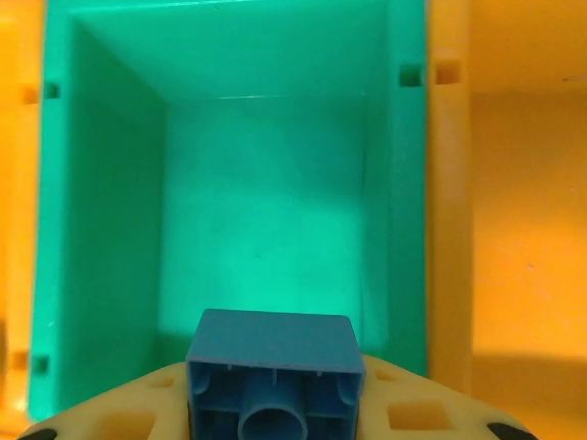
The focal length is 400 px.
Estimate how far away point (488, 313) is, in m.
0.17
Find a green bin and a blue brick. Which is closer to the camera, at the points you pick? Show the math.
Green bin: at (99, 189), depth ≈ 14.5 cm
Blue brick: at (274, 377), depth ≈ 6.8 cm
Comparison: 6.8 < 14.5
Closer: blue brick
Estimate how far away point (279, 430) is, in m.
0.07
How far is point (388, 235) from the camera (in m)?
0.11
